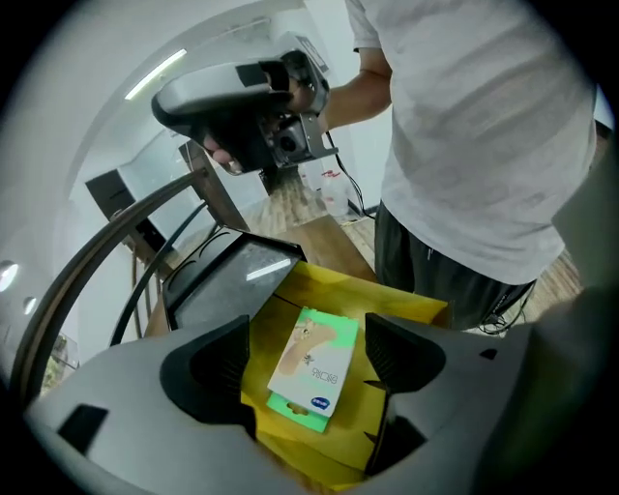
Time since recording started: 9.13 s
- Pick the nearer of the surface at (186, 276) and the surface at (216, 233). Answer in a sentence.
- Of the surface at (186, 276) and the surface at (216, 233), the lower depth value goes to the surface at (186, 276).
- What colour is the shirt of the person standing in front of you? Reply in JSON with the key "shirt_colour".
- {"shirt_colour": "white"}
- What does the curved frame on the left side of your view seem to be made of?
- Wood
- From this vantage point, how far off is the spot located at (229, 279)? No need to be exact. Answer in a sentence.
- The range from the camera to the spot located at (229, 279) is 0.18 m.
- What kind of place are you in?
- Indoors, in a room
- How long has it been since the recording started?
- 9.13 s
